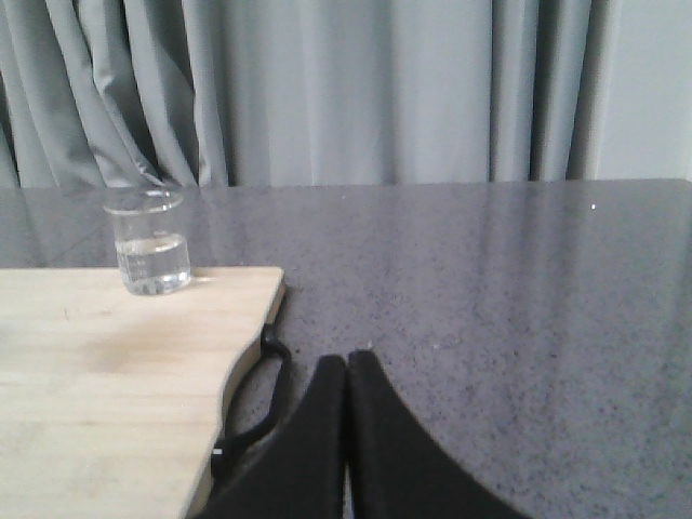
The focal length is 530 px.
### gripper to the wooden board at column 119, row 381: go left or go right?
Left.

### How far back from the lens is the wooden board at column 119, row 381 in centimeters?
26.3cm.

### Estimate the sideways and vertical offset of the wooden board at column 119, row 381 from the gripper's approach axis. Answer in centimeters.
Left: 11.2cm and down: 8.3cm.

